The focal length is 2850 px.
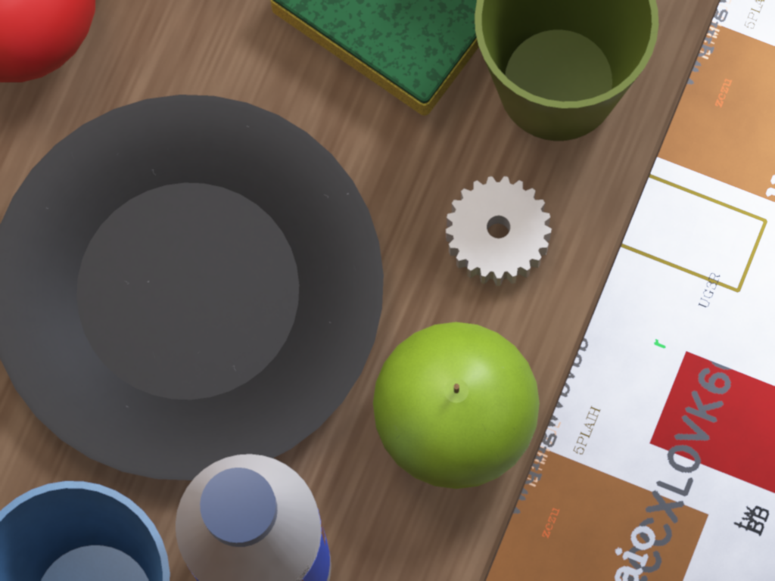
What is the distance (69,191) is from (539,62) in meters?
0.230

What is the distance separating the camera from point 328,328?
132.0 cm

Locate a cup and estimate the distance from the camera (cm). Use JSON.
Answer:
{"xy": [564, 59], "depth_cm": 135.4}

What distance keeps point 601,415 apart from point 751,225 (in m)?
0.182

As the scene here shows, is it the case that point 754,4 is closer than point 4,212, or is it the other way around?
point 4,212

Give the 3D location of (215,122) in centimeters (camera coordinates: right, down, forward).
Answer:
(-8.1, -7.9, 134.0)

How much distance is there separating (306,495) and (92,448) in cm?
16.2

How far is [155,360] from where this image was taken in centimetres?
132.5

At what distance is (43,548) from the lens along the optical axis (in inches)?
50.48

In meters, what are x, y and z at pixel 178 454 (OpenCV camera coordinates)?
(-0.096, 0.075, 1.305)

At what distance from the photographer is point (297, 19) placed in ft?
4.415

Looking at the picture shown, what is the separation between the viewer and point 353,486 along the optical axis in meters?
1.314

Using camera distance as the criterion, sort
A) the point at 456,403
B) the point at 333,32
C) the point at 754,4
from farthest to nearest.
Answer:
the point at 754,4, the point at 333,32, the point at 456,403

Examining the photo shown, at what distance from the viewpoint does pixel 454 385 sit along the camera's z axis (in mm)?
1243

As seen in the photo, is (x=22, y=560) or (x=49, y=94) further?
(x=49, y=94)

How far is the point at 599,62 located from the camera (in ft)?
4.440

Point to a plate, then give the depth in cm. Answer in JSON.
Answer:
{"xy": [187, 285], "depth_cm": 133.3}

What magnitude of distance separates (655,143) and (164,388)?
0.259 meters

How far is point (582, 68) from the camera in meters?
1.353
